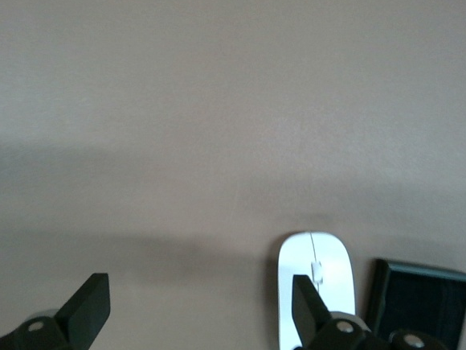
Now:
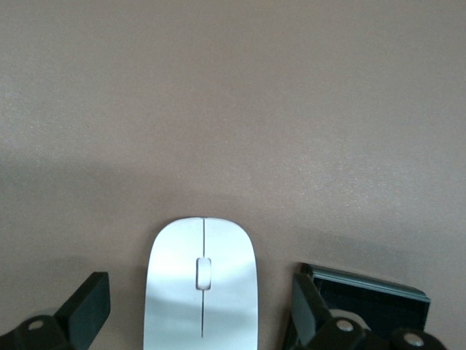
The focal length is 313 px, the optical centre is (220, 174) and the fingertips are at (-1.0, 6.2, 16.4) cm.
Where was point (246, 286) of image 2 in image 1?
[345, 279]
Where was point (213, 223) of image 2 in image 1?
[317, 236]
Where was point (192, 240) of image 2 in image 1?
[306, 250]
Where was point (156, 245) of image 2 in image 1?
[282, 254]
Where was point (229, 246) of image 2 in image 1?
[331, 252]
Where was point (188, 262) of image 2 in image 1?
[306, 265]
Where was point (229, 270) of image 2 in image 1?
[333, 269]
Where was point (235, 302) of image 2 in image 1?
[338, 292]
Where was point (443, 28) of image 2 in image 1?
out of view
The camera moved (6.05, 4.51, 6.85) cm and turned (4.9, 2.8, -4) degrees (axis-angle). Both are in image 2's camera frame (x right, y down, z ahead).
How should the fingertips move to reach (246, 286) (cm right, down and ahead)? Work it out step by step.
Same point in image 1: (345, 279)
Lens distortion: small
Without the rotation = (345, 279) rotated by (-4.9, -2.8, 4) degrees = (323, 316)
Parallax in x = 323 - 246 = 77 px
Pixels from centre = 323 - 220 = 103 px
Depth = (focal length * move right - pixels from centre * move ahead) / parallax = (313 * 6.05 - 103 * 6.85) / 77 = (1893.65 - 705.55) / 77 = 1188.1 / 77 = 15.4 cm
Right of the camera = (x - centre x) * depth / focal length = (246 - 220) * 15.4 / 313 = 1.3 cm
Down from the camera = (y - centre y) * depth / focal length = (286 - 174) * 15.4 / 313 = 5.5 cm
Offset = (right, down, depth) - fingertips = (1.3, 5.5, 15.4) - (-1.0, 6.2, 16.4) = (2.3, -0.7, -1.0) cm
Between the fingers? maybe
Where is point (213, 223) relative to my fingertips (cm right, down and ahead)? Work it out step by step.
Same point in image 1: (317, 236)
Lens distortion: small
Without the rotation = (317, 236) rotated by (-4.9, -2.8, 4) degrees = (297, 270)
Parallax in x = 297 - 213 = 84 px
Pixels from centre = 297 - 220 = 77 px
Depth = (focal length * move right - pixels from centre * move ahead) / parallax = (313 * 6.05 - 77 * 6.85) / 84 = (1893.65 - 527.45) / 84 = 1366.2 / 84 = 16.3 cm
Right of the camera = (x - centre x) * depth / focal length = (213 - 220) * 16.3 / 313 = -0.4 cm
Down from the camera = (y - centre y) * depth / focal length = (223 - 174) * 16.3 / 313 = 2.6 cm
Offset = (right, down, depth) - fingertips = (-0.4, 2.6, 16.3) - (-1.0, 6.2, 16.4) = (0.6, -3.6, -0.1) cm
Between the fingers? no
